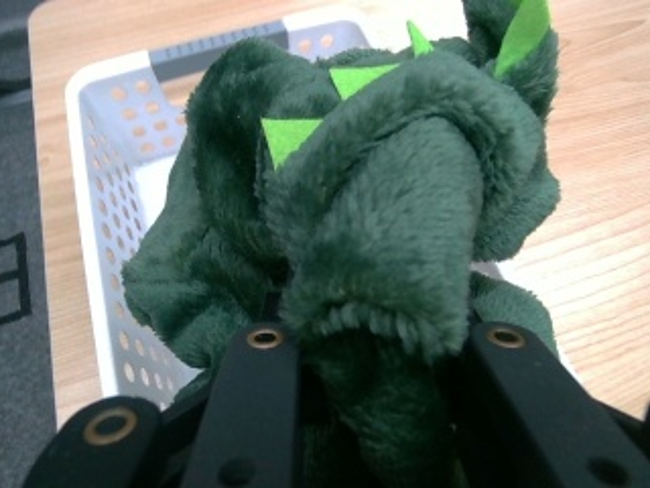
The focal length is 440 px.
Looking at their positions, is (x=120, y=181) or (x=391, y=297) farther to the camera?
(x=120, y=181)

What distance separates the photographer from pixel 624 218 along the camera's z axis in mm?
288

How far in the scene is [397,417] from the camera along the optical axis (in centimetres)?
7.4

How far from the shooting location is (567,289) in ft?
0.874

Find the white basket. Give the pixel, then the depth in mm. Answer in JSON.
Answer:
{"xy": [102, 153], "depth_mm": 243}

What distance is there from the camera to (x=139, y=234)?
0.853 ft

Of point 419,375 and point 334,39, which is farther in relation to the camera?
point 334,39

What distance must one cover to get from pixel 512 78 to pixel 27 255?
1.073m

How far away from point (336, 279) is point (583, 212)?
275 millimetres

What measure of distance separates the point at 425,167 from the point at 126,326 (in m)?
0.170

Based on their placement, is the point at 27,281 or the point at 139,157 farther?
the point at 27,281

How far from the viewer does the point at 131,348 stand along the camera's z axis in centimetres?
19.4

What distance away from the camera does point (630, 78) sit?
0.340 metres

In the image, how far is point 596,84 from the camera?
33.7cm

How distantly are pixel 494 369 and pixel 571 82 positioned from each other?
347 millimetres

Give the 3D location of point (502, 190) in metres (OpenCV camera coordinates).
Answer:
(0.034, -0.010, 0.085)

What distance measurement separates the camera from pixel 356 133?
0.075 metres

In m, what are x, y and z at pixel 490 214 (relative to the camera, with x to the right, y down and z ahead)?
(0.033, -0.006, 0.089)
